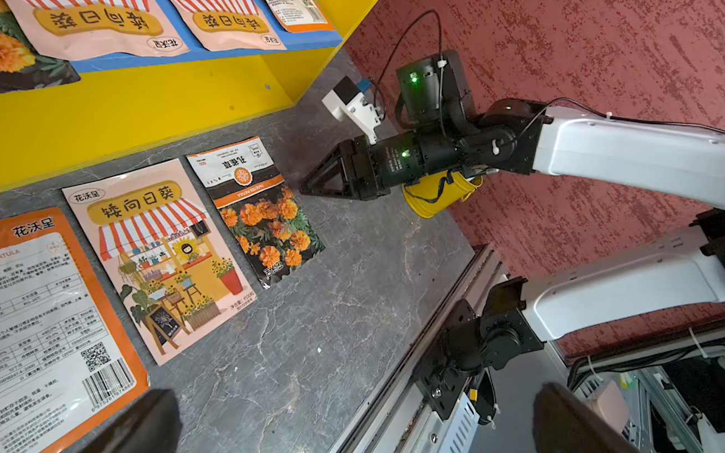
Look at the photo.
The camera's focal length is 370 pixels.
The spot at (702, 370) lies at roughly 113.3 cm from the camera.
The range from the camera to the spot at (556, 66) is 65.8 cm.
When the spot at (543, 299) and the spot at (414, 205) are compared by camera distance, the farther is the spot at (414, 205).
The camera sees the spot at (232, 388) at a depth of 36.2 cm.
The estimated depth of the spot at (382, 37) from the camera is 80.8 cm.
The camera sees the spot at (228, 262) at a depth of 40.9 cm.
